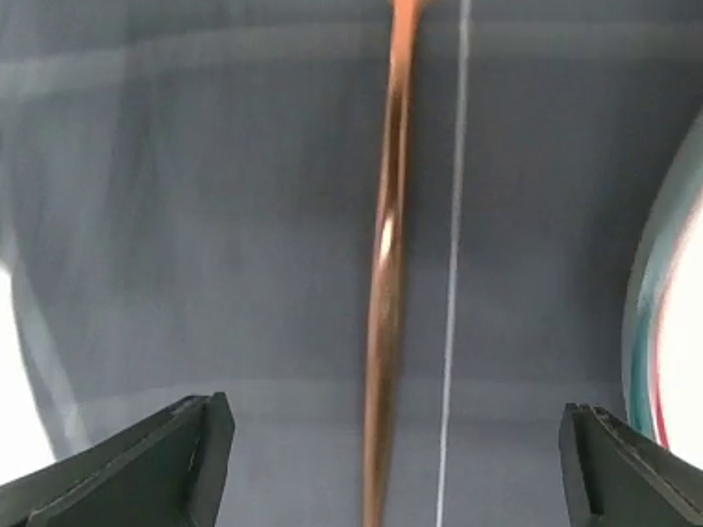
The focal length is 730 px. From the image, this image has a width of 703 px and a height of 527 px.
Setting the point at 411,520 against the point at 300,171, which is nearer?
the point at 300,171

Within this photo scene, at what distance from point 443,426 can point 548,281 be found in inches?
1.98

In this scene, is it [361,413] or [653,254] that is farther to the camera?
[361,413]

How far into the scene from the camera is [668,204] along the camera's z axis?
5.88 inches

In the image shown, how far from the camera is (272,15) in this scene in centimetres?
14.4

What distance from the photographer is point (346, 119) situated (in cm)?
15.2

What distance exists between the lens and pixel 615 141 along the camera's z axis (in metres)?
0.147

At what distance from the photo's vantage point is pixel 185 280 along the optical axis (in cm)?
17.3

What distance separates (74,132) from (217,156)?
28mm

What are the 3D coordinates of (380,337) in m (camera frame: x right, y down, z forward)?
(0.007, 0.018, 0.177)

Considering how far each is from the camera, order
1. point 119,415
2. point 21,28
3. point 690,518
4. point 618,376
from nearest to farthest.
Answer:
point 690,518 < point 21,28 < point 618,376 < point 119,415

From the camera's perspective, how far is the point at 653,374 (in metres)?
0.160

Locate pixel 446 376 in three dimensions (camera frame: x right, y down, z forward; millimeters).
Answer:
(24, 28, 180)

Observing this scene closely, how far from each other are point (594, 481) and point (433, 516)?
0.291 ft

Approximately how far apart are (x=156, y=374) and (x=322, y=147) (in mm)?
75

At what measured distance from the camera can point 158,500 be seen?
0.392 feet

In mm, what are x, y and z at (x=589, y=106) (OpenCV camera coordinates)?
(48, -31, 145)

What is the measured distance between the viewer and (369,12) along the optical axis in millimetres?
142

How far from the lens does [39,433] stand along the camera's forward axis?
0.208m

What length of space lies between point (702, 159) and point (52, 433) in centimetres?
17.2

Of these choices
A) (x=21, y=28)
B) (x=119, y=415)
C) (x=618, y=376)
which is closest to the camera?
(x=21, y=28)
